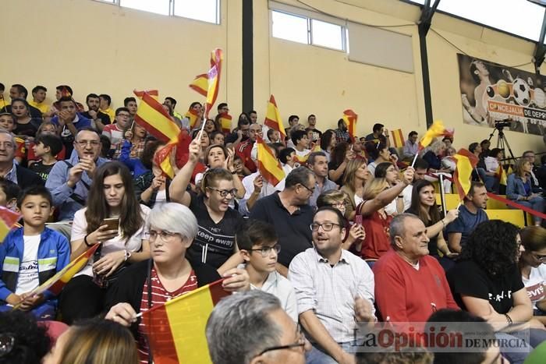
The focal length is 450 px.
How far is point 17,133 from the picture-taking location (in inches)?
221

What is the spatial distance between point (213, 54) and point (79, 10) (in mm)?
5896

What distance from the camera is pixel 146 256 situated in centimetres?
253

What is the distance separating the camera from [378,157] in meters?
6.83

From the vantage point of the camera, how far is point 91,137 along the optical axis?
11.7ft

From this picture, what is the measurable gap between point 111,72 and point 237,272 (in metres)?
7.14

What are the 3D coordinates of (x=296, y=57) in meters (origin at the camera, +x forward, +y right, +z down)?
(10.04, 0.53, -2.78)

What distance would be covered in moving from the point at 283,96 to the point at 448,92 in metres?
5.01

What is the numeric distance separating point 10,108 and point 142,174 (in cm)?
346

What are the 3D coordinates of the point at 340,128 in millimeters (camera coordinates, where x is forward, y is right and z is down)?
(9297, 1393, -1095)

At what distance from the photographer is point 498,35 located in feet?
42.2

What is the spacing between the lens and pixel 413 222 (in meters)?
2.80

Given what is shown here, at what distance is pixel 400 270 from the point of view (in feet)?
8.71

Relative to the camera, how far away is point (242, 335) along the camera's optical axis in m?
1.27

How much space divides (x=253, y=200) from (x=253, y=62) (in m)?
5.68

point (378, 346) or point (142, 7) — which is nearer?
point (378, 346)

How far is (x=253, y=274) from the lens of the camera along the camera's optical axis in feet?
7.98

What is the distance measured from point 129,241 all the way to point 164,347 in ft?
2.91

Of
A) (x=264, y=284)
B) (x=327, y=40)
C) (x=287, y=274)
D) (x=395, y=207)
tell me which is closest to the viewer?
(x=264, y=284)

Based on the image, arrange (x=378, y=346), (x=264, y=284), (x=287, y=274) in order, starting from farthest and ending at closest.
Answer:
(x=287, y=274), (x=264, y=284), (x=378, y=346)

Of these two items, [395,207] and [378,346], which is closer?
[378,346]

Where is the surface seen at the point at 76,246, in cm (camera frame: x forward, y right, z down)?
(256, -112, 37)

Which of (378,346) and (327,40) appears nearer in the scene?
(378,346)
